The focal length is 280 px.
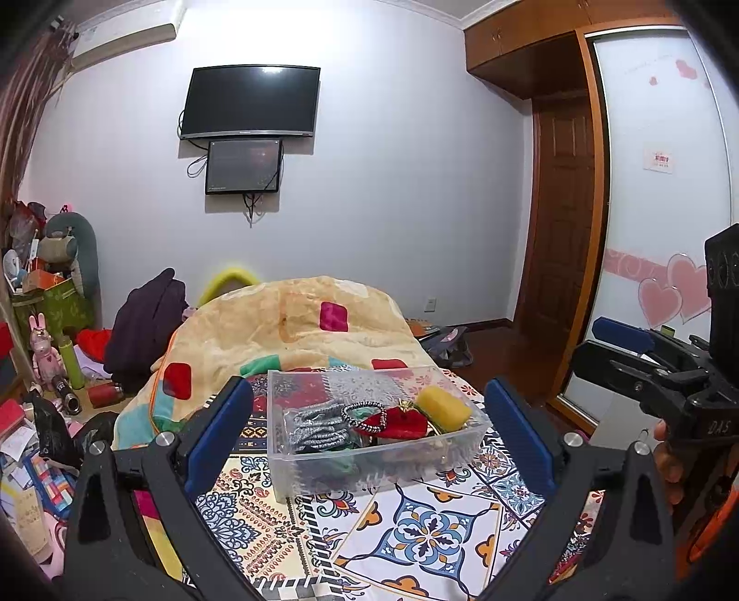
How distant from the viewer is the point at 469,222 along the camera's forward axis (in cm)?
190.0

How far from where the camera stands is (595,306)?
1023 millimetres

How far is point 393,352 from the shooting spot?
2.488 ft

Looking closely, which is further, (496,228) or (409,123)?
(496,228)

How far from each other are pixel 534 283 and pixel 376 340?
1.810 m

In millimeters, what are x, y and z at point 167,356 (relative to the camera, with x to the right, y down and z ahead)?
(-523, 148, 586)

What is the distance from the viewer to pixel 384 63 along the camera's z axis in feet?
4.383

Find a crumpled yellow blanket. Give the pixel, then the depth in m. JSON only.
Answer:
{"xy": [296, 324], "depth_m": 0.757}

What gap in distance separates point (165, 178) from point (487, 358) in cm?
229.8

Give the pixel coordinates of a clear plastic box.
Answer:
(296, 476)

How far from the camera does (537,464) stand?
6.4 cm

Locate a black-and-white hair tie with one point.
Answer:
(365,410)

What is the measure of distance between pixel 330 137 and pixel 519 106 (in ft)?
5.601

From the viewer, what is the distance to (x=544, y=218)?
73.57 inches

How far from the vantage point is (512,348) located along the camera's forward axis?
6.517 feet

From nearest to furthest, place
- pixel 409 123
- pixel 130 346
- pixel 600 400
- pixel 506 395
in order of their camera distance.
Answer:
pixel 506 395
pixel 130 346
pixel 600 400
pixel 409 123

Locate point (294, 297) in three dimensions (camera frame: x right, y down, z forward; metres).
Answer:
(-0.219, -0.006, 0.798)

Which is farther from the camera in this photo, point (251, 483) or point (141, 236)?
point (141, 236)

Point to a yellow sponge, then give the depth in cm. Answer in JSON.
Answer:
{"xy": [445, 406], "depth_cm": 30.7}

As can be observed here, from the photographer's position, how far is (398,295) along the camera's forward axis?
186.8 cm

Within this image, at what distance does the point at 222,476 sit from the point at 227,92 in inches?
63.64
